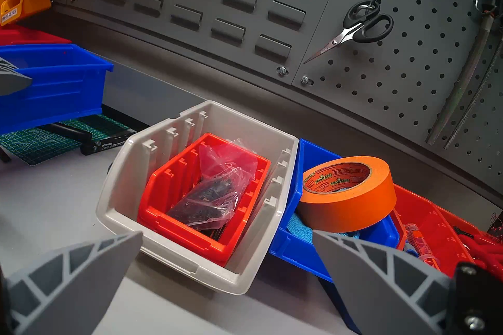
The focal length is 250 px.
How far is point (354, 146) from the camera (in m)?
0.391
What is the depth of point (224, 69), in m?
0.399
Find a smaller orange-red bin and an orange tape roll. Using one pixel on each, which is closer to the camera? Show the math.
Smaller orange-red bin: at (178, 176), depth ≈ 27.8 cm
Orange tape roll: at (349, 192), depth ≈ 24.1 cm
Compare the depths: 24.1 < 27.8
Answer: orange tape roll
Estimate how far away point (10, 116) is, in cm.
25.7
